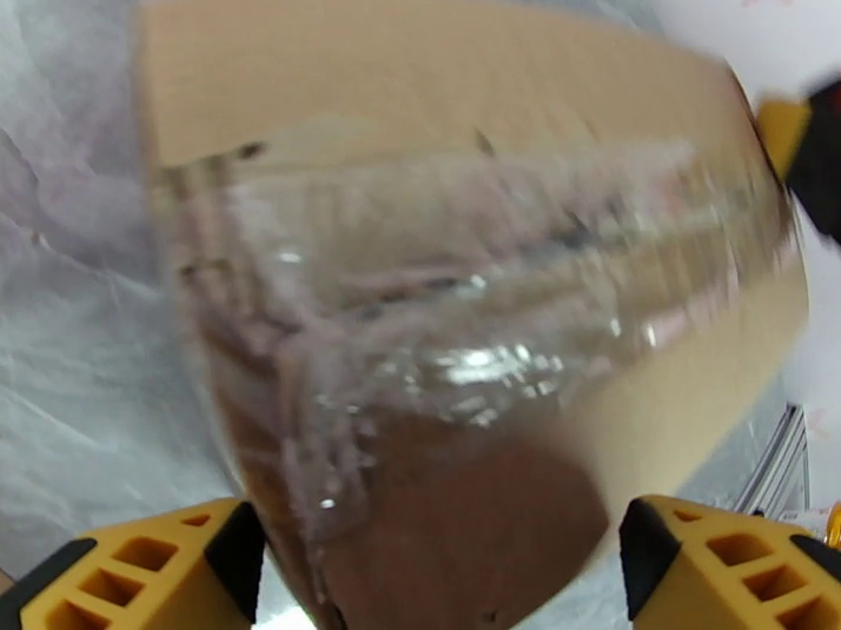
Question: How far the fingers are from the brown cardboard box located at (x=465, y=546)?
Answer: About 0.8 cm from the brown cardboard box located at (x=465, y=546).

